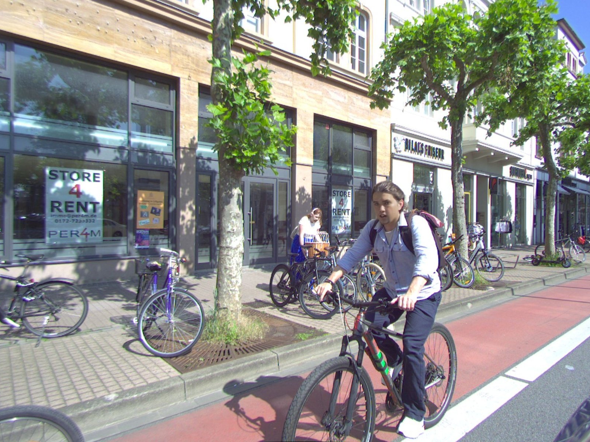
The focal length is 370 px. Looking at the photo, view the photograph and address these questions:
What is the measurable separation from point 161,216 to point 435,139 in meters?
12.3

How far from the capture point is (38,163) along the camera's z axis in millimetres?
7200

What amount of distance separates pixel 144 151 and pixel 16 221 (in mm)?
2763

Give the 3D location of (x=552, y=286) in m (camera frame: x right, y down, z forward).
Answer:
(6.22, 1.52, 8.68)

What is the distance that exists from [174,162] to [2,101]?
129 inches

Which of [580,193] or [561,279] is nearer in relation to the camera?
[561,279]

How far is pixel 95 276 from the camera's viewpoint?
25.5ft

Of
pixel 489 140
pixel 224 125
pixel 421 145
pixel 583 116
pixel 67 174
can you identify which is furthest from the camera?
pixel 489 140

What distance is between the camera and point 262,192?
15589 millimetres

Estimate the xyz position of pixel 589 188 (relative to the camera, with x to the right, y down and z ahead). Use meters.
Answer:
(27.25, -2.89, 33.08)

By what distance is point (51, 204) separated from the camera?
737 centimetres

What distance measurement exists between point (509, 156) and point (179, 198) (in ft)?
62.2

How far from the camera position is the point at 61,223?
743cm

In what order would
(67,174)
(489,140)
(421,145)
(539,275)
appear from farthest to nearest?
(489,140) > (421,145) > (539,275) > (67,174)

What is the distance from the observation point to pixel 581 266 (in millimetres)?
11525

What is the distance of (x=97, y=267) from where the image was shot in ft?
25.6

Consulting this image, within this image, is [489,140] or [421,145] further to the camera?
[489,140]

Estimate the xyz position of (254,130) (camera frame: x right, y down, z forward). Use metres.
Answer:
(-0.50, -1.07, 4.48)

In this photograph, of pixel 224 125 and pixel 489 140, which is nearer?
pixel 224 125

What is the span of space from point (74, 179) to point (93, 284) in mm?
2111

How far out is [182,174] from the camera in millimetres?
8777

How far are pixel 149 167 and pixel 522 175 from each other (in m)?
22.7

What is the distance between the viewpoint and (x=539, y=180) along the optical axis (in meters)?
24.6
